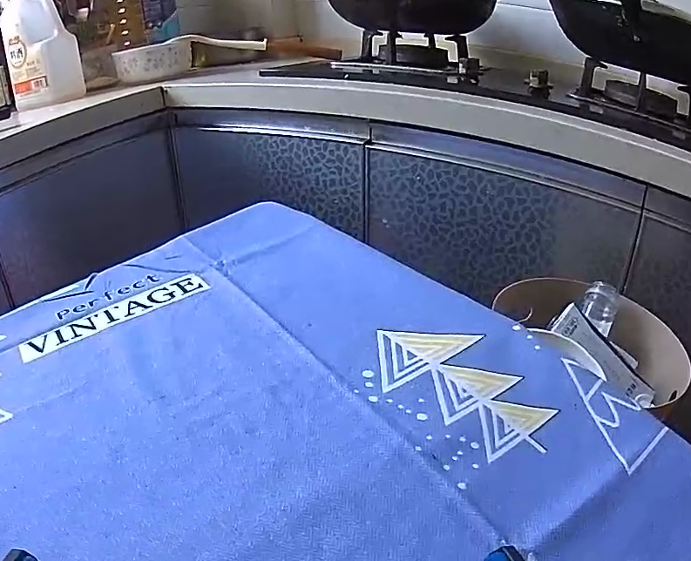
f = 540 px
Say the depth of the spot at (x=220, y=58).

It's 38.5in away.

closer to camera: the spot at (x=517, y=449) or the spot at (x=578, y=277)?

The spot at (x=517, y=449) is nearer the lens.

I want to know how far the spot at (x=37, y=275) is from the camera.

Its depth is about 28.7in.

Say the depth of the spot at (x=309, y=533).

About 9.7in from the camera.

Which of the spot at (x=325, y=471) or the spot at (x=653, y=348) is the shorter distance from the camera?

It looks like the spot at (x=325, y=471) is nearer.

Using depth, how far is the spot at (x=325, y=471) from the spot at (x=309, y=533)?

My estimate is 1.6in.

